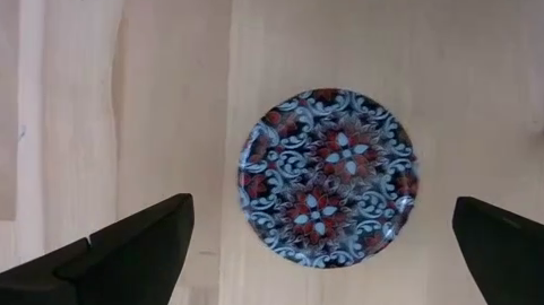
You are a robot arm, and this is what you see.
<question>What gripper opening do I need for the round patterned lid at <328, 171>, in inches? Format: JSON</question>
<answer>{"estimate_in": 2.4}</answer>
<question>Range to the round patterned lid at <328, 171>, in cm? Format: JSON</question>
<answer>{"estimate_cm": 12.1}</answer>
